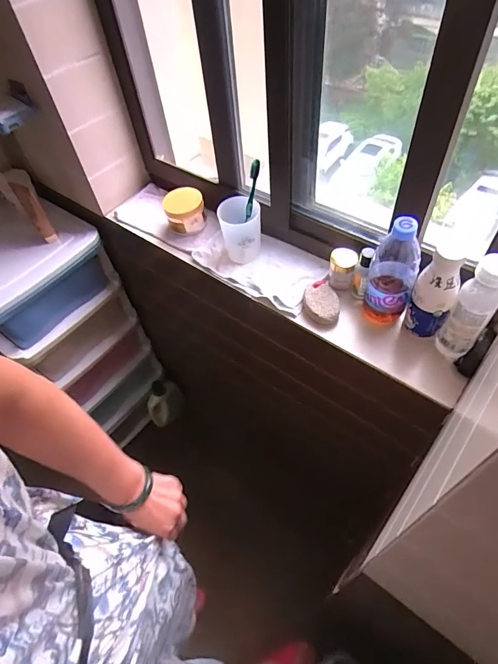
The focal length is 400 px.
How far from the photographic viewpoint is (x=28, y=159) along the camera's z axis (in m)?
0.96

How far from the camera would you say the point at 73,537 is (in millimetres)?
439

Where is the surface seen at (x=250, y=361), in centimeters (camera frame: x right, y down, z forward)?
(0.4, 7.1, 96.2)

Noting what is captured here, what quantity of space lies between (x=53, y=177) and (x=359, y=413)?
88.2cm

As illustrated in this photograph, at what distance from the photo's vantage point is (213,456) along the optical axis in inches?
64.43

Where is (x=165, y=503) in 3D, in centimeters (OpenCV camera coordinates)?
(-11.8, 24.2, 56.2)

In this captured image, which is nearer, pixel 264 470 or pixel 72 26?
pixel 72 26

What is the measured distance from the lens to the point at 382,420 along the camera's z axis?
0.74m

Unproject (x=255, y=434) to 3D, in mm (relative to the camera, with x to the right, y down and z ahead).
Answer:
(26, 406, 1578)

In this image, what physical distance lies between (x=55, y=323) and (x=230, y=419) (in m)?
0.80

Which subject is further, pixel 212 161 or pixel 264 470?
pixel 264 470

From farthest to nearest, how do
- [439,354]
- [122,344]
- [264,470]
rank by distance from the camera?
[264,470] > [122,344] > [439,354]

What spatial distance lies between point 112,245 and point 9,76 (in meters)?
0.38

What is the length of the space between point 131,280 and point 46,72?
1.659ft

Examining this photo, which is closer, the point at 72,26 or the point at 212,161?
the point at 72,26

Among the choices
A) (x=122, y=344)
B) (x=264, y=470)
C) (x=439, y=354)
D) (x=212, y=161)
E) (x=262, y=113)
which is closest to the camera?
(x=439, y=354)

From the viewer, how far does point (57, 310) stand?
1.03 metres

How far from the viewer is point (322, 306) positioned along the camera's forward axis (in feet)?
2.27

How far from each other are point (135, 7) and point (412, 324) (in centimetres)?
77.2

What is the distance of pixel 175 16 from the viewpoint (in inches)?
29.38

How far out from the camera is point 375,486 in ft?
4.46

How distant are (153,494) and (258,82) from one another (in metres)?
0.77

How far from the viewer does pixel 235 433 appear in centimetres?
160.0
